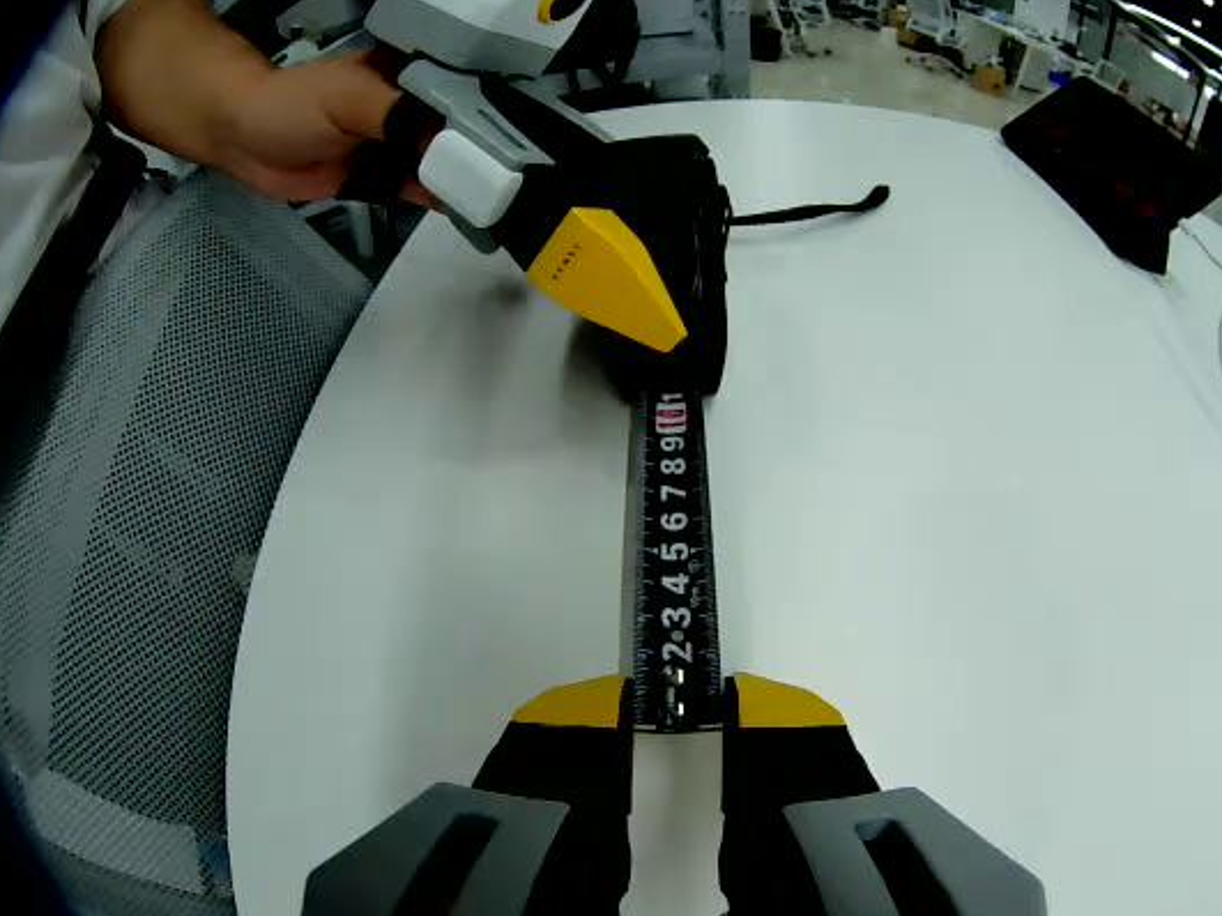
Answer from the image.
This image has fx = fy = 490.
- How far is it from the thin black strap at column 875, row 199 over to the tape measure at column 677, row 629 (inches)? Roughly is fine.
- Around 11 inches.
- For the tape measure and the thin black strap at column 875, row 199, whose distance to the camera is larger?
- The thin black strap.
